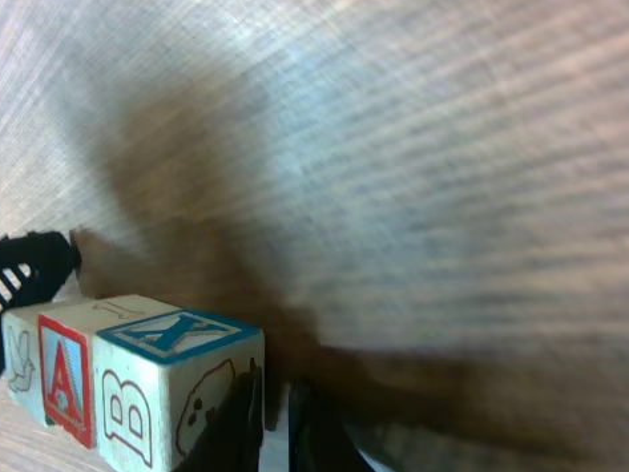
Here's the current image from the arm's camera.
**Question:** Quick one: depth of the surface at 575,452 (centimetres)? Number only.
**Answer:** 6.7

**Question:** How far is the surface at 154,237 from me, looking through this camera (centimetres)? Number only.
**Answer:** 12.5

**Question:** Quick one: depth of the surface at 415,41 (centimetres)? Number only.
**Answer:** 7.1

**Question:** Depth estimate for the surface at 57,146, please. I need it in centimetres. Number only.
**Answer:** 15.5

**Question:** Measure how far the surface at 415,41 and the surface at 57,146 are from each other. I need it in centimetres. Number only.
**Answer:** 14.2

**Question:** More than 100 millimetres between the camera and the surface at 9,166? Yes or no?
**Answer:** yes

